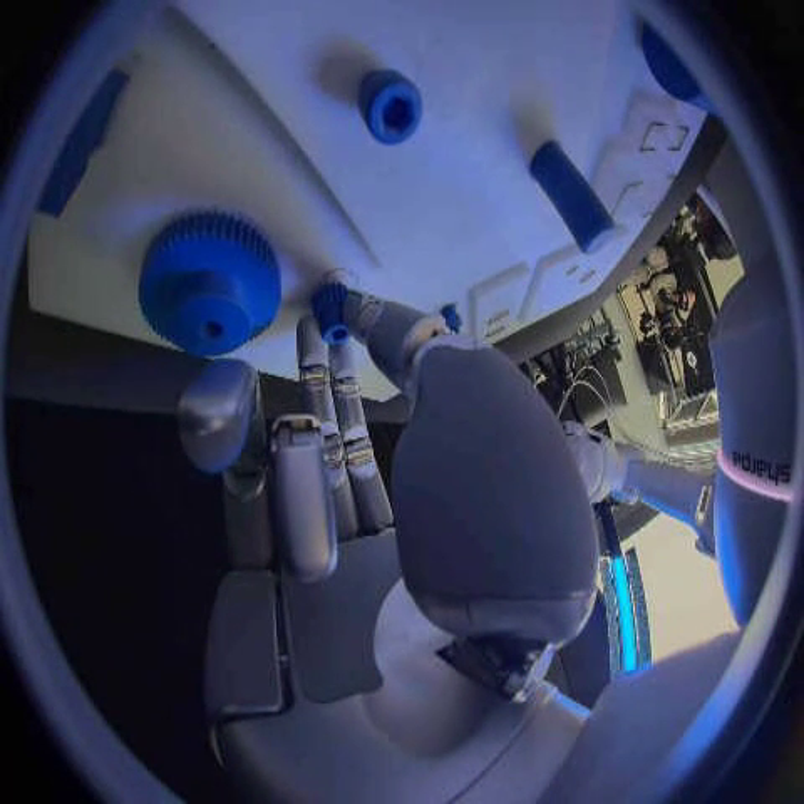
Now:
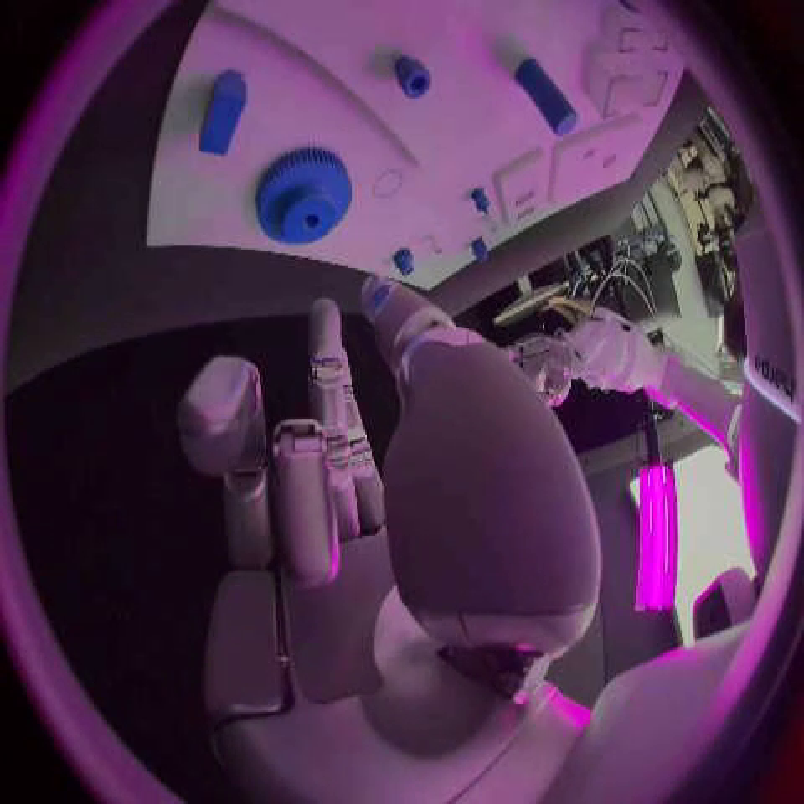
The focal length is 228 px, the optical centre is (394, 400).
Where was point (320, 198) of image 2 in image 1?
[225, 299]
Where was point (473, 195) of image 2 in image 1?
[443, 311]
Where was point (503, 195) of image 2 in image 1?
[476, 313]
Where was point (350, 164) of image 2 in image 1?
[281, 249]
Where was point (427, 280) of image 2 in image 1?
[380, 395]
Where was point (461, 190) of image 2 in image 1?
[430, 304]
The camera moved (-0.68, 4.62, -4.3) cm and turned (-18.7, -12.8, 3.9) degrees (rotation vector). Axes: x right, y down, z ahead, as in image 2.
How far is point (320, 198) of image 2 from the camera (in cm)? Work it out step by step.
Match in image 1: (225, 299)
Lens distortion: too large to triangulate
Depth ≈ 10.7 cm
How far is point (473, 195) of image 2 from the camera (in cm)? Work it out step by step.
Match in image 1: (443, 311)
Lens distortion: too large to triangulate
Depth ≈ 18.0 cm
